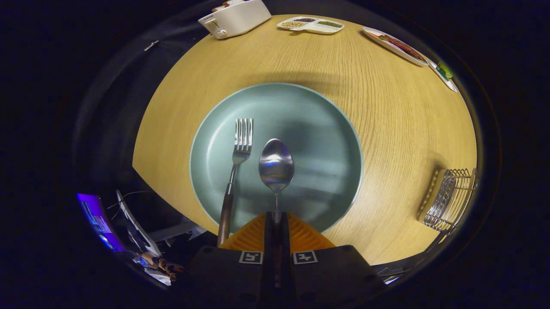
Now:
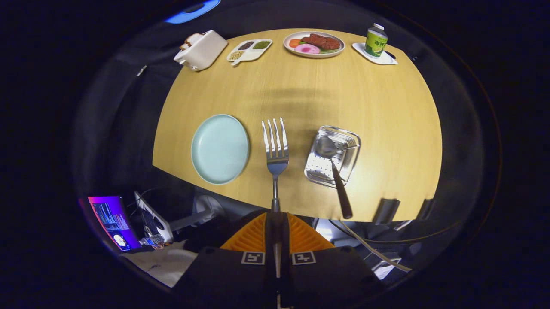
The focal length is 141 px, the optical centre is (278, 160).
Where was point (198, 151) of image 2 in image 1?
[207, 166]
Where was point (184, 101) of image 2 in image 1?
[193, 72]
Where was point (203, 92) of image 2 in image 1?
[229, 60]
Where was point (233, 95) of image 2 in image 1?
[298, 67]
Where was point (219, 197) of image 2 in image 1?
hidden
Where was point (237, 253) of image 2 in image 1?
on the gripper
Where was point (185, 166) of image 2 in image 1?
[179, 187]
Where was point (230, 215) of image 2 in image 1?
hidden
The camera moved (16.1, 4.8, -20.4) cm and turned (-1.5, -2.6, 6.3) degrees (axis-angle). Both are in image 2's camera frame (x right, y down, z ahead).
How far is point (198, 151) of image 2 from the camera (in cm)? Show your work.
Match in image 1: (207, 166)
Lens distortion: too large to triangulate
Depth ≈ 39.6 cm
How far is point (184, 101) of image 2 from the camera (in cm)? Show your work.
Match in image 1: (193, 72)
Lens distortion: too large to triangulate
Depth ≈ 44.9 cm
